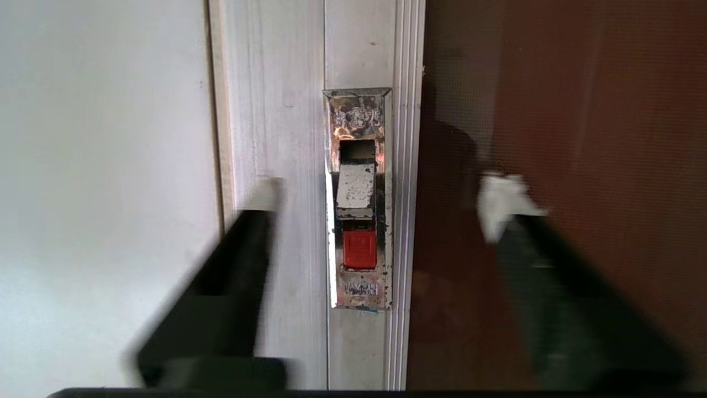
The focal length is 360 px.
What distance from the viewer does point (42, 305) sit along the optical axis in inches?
16.45

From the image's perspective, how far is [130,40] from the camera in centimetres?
33.4

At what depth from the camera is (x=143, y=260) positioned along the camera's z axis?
39.6 centimetres

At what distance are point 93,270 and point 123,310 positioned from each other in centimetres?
5.7

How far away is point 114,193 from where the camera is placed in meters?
0.38

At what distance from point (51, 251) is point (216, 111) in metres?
0.26

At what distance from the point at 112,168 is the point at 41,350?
259 mm

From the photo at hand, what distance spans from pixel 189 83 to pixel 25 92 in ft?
0.56

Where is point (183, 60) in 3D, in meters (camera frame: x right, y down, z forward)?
(-0.162, -0.132, 0.338)

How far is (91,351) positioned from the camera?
0.43 metres

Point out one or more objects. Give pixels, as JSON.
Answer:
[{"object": "worn metal latch", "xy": [359, 199]}]

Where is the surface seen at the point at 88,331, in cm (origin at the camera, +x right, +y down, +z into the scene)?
(-31.6, 15.8, 42.2)

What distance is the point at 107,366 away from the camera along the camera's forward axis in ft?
1.42

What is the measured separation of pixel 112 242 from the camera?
15.47 inches

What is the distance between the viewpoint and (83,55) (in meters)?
0.34
